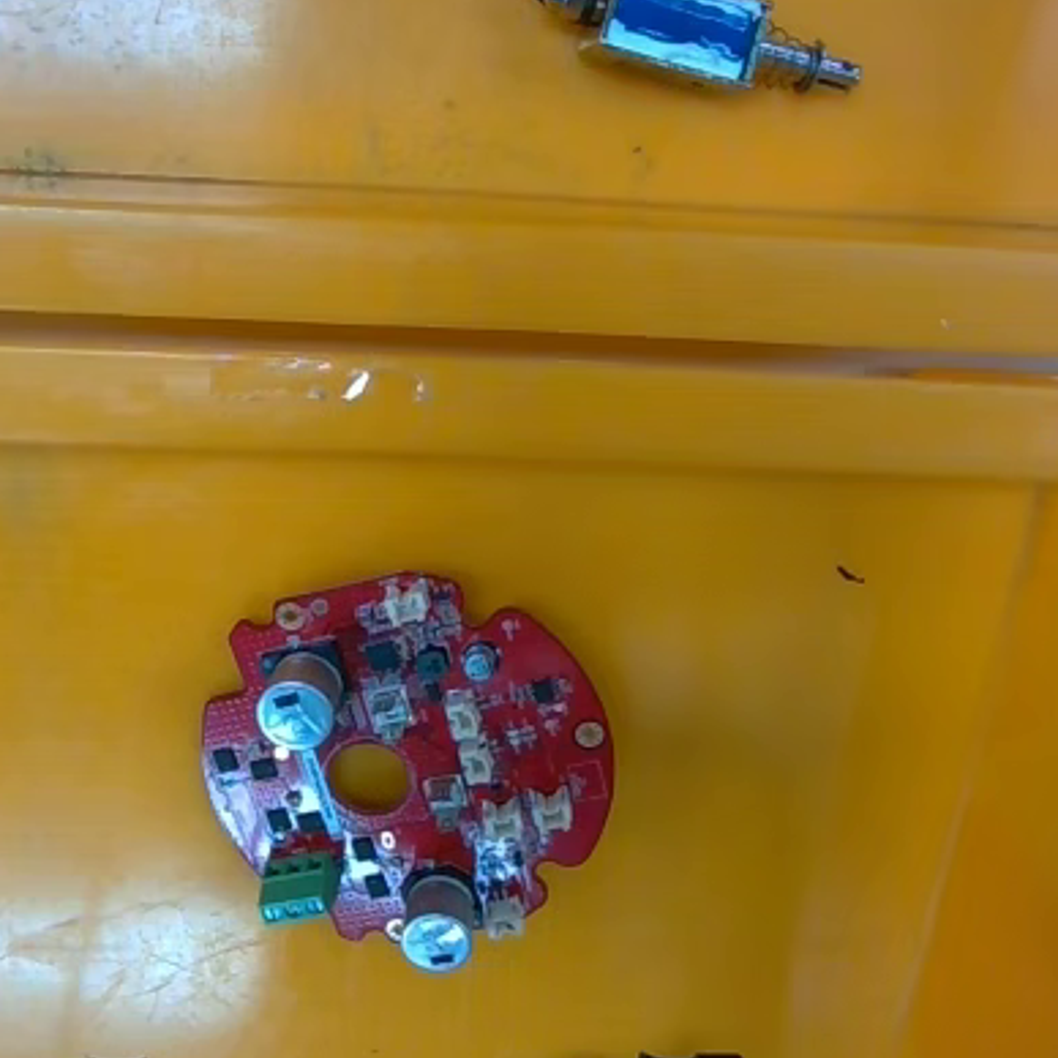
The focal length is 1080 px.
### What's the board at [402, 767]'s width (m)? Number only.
0.091

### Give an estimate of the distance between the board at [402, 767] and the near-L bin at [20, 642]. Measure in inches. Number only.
3.5

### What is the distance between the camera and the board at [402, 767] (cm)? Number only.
24.4

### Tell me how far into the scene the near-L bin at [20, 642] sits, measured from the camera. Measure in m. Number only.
0.232

